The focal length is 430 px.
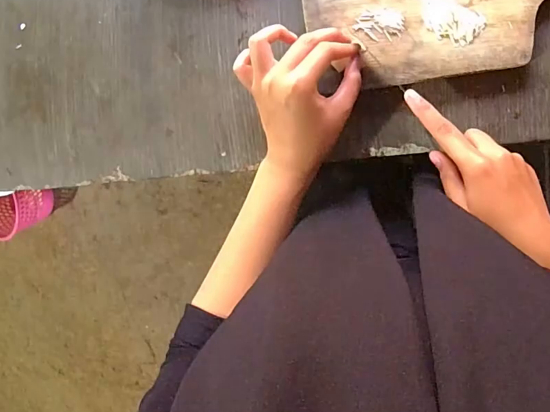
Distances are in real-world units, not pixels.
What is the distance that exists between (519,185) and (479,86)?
0.413 feet

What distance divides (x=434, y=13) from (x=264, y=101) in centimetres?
17.4

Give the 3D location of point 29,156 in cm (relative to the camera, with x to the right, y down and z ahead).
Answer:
(-31.1, -4.8, 47.0)

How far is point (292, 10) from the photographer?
1.234 ft

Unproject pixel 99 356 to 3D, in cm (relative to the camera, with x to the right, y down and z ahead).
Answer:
(-78.9, 66.5, 168.6)

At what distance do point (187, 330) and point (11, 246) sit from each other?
5.606 ft

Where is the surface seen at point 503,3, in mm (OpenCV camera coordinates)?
(209, -188, 325)

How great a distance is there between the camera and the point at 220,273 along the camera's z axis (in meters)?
0.395

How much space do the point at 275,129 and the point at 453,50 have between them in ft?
0.579

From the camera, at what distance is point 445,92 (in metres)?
0.365

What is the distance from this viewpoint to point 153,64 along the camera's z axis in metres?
0.412

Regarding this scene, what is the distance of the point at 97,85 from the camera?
1.410 ft

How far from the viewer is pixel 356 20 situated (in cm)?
35.5

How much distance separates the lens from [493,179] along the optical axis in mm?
283

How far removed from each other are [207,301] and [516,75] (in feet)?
1.200

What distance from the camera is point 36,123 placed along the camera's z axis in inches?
18.04

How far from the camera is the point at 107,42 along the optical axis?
417 millimetres
